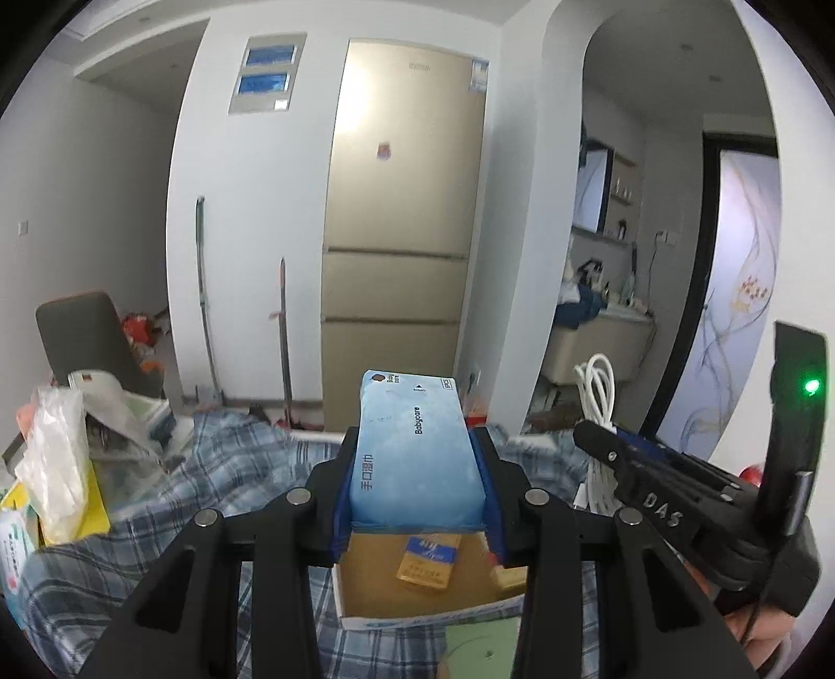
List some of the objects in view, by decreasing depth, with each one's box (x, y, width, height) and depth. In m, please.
beige refrigerator: [321, 40, 166, 391]; 0.949 m
yellow soap package: [397, 534, 64, 56]; 0.288 m
yellow soap package: [479, 533, 48, 58]; 0.268 m
cardboard box: [333, 534, 191, 96]; 0.257 m

